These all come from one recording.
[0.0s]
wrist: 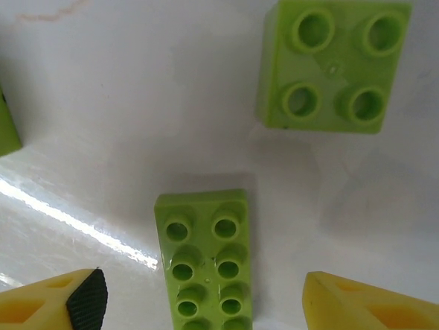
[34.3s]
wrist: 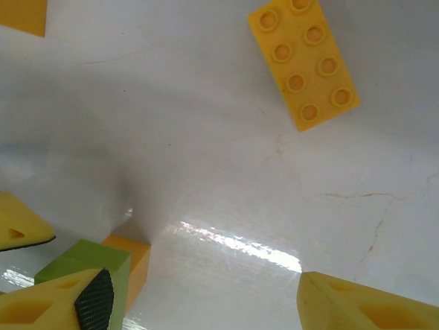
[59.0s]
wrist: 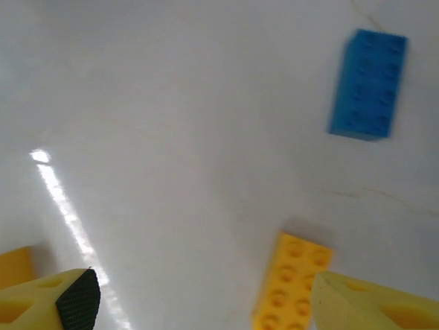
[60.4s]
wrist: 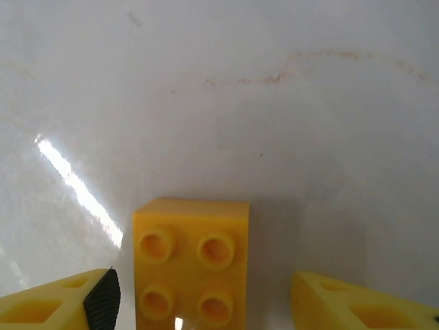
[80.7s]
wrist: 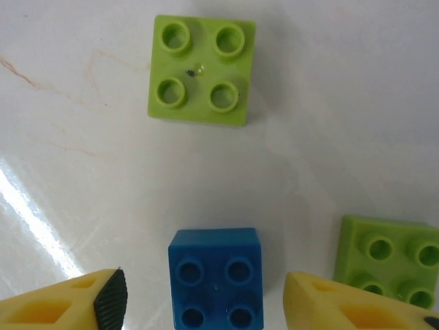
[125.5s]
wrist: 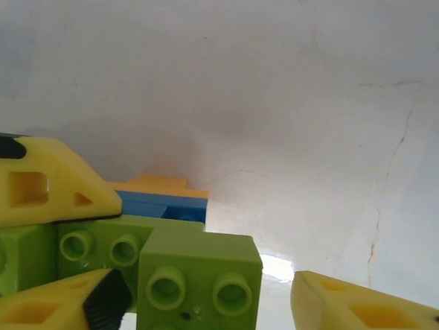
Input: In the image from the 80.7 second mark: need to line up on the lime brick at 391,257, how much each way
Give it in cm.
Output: right by 6.3 / up by 0.4
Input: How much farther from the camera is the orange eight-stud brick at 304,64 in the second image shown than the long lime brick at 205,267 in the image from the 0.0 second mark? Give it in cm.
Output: 3.4
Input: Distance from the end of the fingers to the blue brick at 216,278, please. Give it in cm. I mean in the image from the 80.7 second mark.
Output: 0.6
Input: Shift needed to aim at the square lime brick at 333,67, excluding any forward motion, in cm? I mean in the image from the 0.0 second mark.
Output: right by 3.2 / up by 6.4
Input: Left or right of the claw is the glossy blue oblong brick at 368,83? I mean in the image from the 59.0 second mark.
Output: right
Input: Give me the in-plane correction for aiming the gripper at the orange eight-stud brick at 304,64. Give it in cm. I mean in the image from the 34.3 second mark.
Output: right by 4.9 / up by 5.9
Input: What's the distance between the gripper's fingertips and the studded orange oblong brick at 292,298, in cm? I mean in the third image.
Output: 10.8
